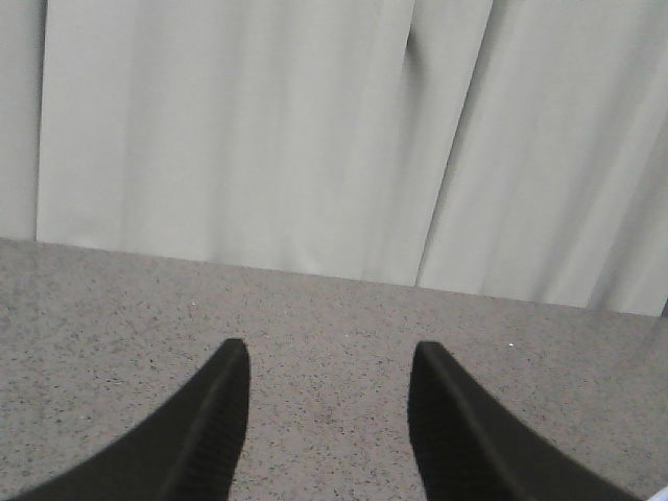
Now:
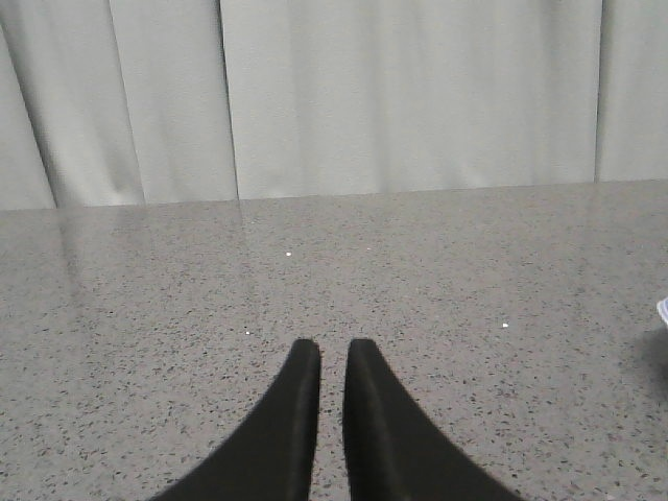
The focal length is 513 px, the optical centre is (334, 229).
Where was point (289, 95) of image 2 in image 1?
[121, 141]
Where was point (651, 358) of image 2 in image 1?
out of view
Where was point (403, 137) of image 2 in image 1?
[245, 206]
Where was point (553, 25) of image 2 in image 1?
[411, 139]
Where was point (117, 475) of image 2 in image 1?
out of view
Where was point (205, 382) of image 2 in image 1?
out of view
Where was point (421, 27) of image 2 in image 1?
[286, 104]
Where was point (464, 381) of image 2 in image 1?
out of view
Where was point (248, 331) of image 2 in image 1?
out of view
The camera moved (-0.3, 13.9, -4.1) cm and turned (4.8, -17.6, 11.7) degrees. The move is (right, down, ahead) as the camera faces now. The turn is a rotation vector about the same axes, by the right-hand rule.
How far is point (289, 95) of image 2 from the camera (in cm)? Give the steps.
Match in image 1: (121, 141)
Lens distortion: small
With the camera's turn undone = (121, 141) rotated by (-4.8, 17.6, -11.7) degrees = (282, 216)
Disparity in y = 216 - 95 = 121 px
Pixels from centre = 216 - 229 = -13 px
Depth = (focal length * move down - pixels from centre * move ahead) / disparity = (513 * 13.9 - (-13) * (-4.1)) / 121 = (7130.7 - 53.3) / 121 = 7077.4 / 121 = 58.5 cm
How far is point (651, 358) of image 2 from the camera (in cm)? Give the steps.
Match in image 1: out of view, so can't triangulate
Depth ≈ 28.5 cm
